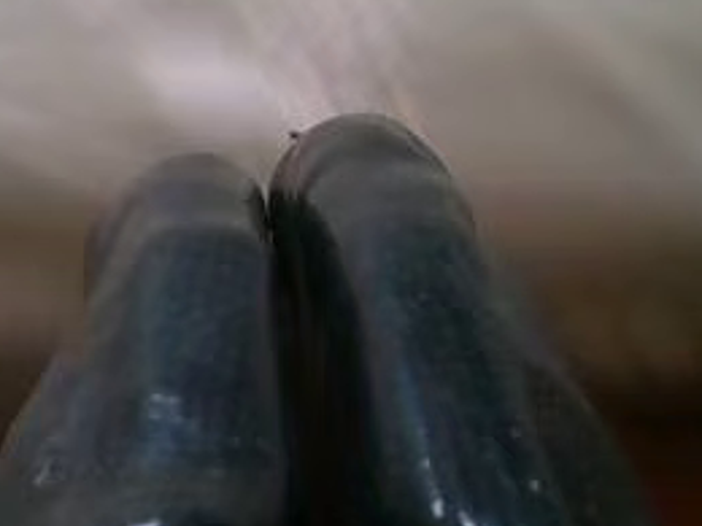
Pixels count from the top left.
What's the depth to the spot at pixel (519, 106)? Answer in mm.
278
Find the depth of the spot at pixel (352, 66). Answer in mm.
275
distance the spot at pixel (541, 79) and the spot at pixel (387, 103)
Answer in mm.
39
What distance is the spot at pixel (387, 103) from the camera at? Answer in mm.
278
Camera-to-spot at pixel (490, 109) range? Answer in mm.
279
